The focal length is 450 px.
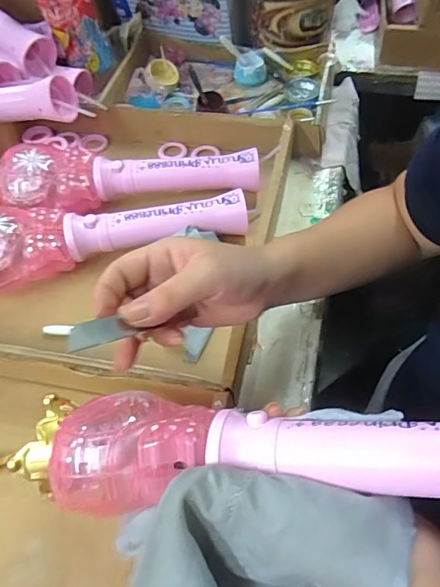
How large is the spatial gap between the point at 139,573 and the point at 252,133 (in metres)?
0.469

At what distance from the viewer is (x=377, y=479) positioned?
233mm

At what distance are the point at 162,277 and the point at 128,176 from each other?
244mm

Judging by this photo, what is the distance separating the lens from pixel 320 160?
552mm

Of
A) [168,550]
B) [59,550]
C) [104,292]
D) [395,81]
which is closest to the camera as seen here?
[168,550]

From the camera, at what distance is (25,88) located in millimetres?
515

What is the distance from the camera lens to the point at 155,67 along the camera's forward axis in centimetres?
64.3

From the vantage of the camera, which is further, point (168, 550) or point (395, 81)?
point (395, 81)

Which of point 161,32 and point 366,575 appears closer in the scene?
point 366,575

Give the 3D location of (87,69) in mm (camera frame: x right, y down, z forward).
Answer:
(-174, -300, 606)

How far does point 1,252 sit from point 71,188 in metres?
0.098

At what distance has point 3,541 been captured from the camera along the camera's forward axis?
358mm

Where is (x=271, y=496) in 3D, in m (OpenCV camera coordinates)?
(0.028, 0.104, 0.231)

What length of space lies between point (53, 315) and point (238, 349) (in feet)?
0.711

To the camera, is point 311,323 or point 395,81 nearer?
point 311,323

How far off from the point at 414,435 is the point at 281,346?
0.665ft

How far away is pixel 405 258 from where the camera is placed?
0.402 m

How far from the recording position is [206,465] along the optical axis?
0.250 metres

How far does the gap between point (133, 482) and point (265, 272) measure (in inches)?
5.88

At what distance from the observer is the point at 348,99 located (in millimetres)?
621

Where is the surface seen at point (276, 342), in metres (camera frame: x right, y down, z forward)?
(0.056, 0.047, 0.431)

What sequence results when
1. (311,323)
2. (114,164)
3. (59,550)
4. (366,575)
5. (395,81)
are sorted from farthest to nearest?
(395,81), (114,164), (311,323), (59,550), (366,575)

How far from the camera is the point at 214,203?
0.462 m
